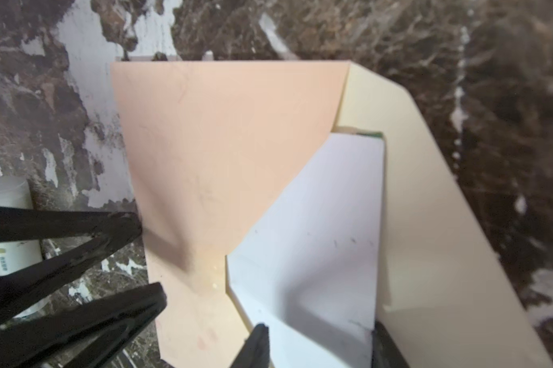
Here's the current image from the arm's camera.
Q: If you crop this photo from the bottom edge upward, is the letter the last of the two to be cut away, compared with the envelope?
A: no
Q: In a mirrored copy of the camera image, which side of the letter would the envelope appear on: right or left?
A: right
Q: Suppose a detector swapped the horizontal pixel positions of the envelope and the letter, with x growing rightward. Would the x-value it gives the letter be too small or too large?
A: too small
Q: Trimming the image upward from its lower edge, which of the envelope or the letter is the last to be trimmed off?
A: the envelope
